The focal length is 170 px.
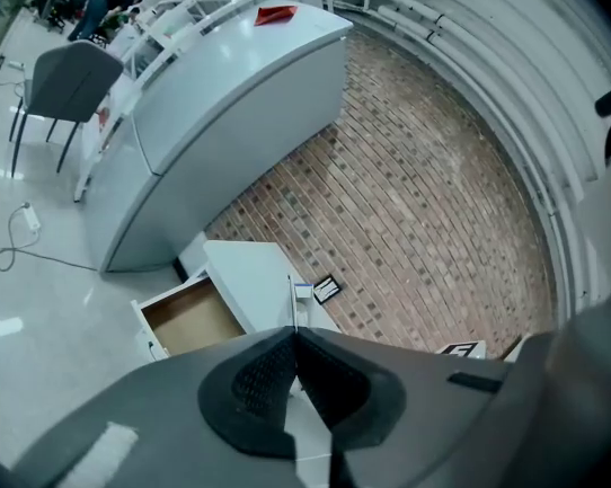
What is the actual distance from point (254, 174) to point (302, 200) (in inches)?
12.27

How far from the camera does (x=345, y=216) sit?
3.101 feet

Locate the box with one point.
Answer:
[303,292]

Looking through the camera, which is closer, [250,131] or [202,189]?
[250,131]

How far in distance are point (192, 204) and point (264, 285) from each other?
0.559 m

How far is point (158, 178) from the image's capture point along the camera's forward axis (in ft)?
1.511

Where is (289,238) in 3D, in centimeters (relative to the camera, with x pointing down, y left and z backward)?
(-3.3, 9.5, -98.7)

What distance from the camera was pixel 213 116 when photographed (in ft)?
1.387

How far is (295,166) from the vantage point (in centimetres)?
97.3

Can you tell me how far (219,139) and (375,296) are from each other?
1.075 m

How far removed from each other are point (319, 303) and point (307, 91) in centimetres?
103.5

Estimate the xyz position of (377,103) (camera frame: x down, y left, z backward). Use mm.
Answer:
(-924, -486, -895)

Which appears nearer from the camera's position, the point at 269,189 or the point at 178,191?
the point at 178,191

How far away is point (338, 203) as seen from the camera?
37.35 inches

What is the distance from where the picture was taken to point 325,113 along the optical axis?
0.759 m

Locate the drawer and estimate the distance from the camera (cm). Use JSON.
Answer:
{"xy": [192, 317], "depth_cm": 47.0}

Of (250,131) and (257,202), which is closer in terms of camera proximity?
(250,131)

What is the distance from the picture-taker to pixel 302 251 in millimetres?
979

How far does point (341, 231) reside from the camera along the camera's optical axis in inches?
37.41
